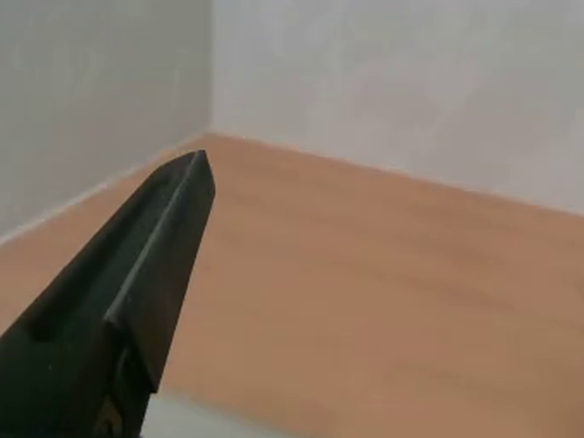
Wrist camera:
What distance is the point at (180, 428) from the camera at in cm? Format: JSON
Answer: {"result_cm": 54.6}
For this image, determine the depth of the point at (354, 233). Give it in cm. Format: JSON
Answer: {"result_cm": 78.3}
From where this photo was taken, how far away is the point at (576, 257) in cm? Format: JSON
Answer: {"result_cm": 76.7}
Distance of the point at (450, 312) from the lens in cm? Format: JSON
Answer: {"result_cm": 62.9}
Work out how far the point at (43, 266) is from the camera's viewpoint. Give it in cm. Format: JSON
Answer: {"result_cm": 67.2}
Please compute the straight-line distance between the point at (43, 266) and the point at (534, 340). Give it in cm. Format: JSON
Answer: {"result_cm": 55.3}
